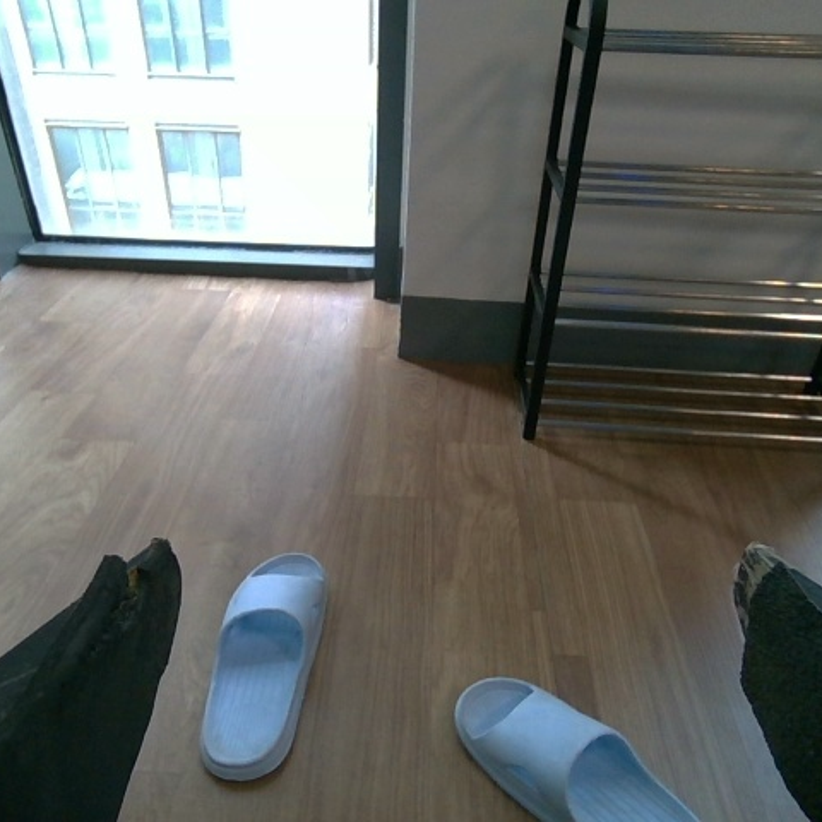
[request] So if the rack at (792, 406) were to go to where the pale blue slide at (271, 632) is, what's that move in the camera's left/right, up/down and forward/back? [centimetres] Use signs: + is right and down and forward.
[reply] [-75.8, 23.3, -40.0]
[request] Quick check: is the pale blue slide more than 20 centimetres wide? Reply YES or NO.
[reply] NO
